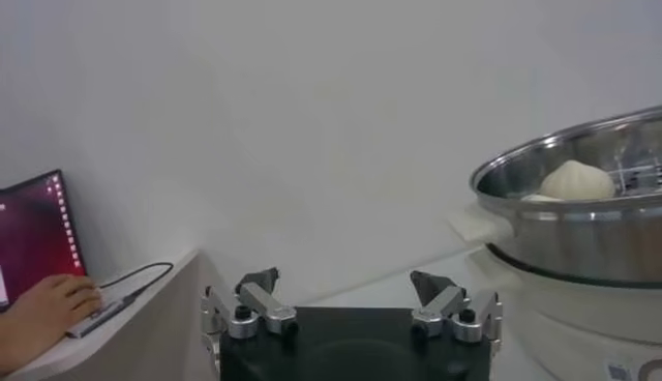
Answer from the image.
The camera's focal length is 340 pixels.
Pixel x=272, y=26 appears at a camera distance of 62.8 centimeters.
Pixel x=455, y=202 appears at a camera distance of 68.2 centimeters.
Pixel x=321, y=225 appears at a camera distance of 70.3 centimeters.
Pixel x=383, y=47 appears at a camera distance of 62.7 centimeters.
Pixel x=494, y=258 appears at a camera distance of 37.0 centimeters.
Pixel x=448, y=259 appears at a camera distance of 68.6 centimeters.
